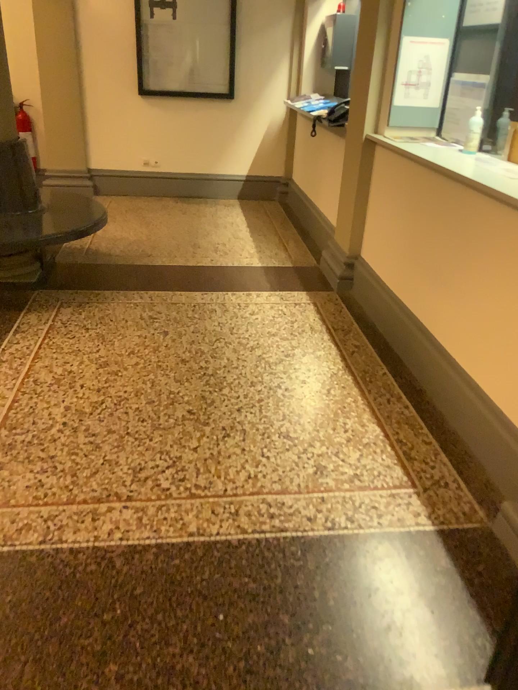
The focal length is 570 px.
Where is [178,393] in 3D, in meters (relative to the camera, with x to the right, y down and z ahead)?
(-0.36, 0.26, 2.60)

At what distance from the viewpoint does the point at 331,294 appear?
3834 millimetres

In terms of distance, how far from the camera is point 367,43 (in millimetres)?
3416

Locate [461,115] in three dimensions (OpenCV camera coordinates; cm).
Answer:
(113, -124, 317)

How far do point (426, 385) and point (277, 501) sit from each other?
40.7 inches

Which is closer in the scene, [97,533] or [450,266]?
[97,533]

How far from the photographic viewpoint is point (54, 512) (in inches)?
74.0

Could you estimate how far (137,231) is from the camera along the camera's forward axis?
4.83m

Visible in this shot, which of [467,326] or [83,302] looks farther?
[83,302]

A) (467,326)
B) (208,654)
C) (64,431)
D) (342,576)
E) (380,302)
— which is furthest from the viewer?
(380,302)

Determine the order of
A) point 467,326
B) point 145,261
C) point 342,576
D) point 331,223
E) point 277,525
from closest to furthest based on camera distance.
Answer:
point 342,576 < point 277,525 < point 467,326 < point 145,261 < point 331,223

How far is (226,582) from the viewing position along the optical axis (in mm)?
1664

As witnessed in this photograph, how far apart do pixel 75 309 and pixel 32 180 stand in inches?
33.2

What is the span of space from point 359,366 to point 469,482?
0.89 m

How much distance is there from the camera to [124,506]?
192 centimetres

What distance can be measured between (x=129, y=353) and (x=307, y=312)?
1147 mm

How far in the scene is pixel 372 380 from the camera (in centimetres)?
277

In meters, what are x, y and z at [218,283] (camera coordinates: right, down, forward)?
(-0.27, -0.37, 3.90)

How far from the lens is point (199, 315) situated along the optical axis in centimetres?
340

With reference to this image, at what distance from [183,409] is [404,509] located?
1.02 metres

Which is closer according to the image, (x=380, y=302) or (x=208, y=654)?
(x=208, y=654)

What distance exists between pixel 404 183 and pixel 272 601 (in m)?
2.29

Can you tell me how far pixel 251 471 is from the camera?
83.7 inches
